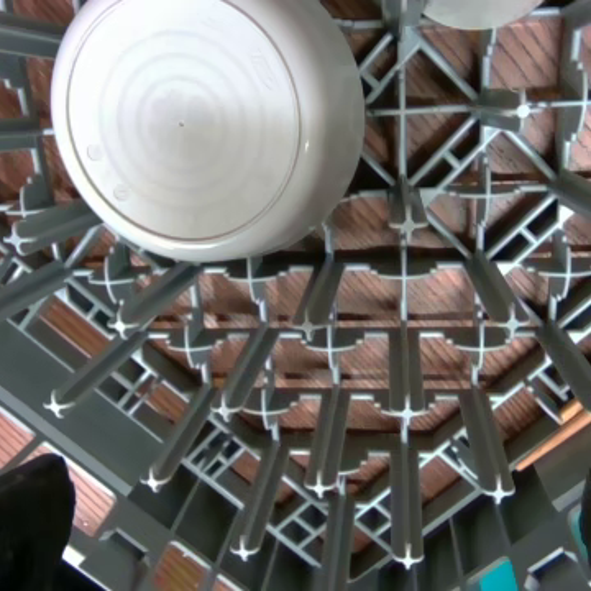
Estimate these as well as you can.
how far is the white bowl at (209, 100) off the gripper centerline, left or right? (Unit: millimeters)
39 left
in gripper frame, up/down to the white bowl at (209, 100)? (Unit: millimeters)
53 up
Would moving the gripper 51mm in its pointing direction leave it still before the white bowl at (209, 100)? True or false?
true
